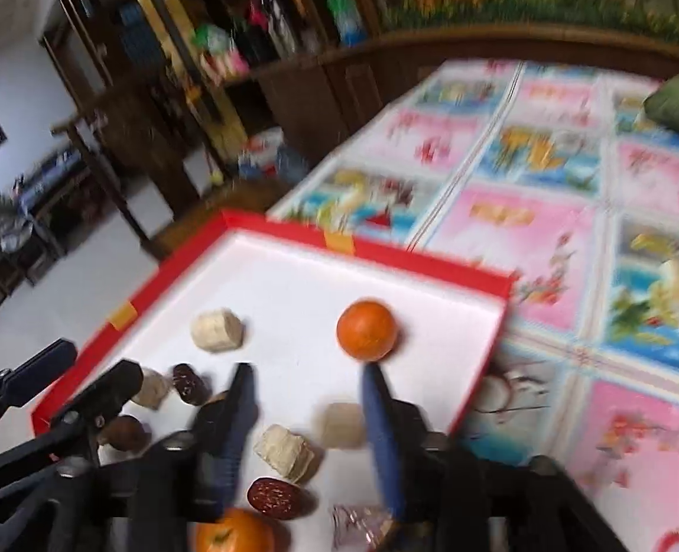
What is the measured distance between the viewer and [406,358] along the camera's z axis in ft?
0.64

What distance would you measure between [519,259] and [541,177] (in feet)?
0.37

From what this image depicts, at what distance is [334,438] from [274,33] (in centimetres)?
184.7

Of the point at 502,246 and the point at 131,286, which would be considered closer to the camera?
the point at 502,246

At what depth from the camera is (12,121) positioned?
9.298ft

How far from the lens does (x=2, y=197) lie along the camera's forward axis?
2.37 metres

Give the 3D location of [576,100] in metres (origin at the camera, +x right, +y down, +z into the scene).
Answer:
(0.332, -0.239, 0.378)

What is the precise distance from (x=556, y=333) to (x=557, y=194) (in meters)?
0.14

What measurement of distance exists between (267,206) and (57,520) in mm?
971

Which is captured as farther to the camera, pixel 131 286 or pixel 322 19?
pixel 131 286

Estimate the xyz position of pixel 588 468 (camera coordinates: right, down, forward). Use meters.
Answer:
(0.123, 0.091, 0.126)

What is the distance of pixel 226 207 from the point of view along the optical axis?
3.493 ft

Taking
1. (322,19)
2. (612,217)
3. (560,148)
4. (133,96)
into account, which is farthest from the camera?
(322,19)

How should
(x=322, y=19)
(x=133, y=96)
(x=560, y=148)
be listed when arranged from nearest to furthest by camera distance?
(x=560, y=148), (x=133, y=96), (x=322, y=19)

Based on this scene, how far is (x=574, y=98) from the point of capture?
0.38m

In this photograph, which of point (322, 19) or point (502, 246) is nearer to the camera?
point (502, 246)

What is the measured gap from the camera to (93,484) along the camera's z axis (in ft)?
0.19

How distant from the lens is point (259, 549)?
0.12m

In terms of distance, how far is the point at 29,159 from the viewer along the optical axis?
314.1 cm

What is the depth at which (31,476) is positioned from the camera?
0.07m

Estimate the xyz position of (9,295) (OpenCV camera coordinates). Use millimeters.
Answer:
(-3585, 200, 2746)

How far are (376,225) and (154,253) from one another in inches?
35.70

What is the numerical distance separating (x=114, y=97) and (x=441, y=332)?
1146 mm
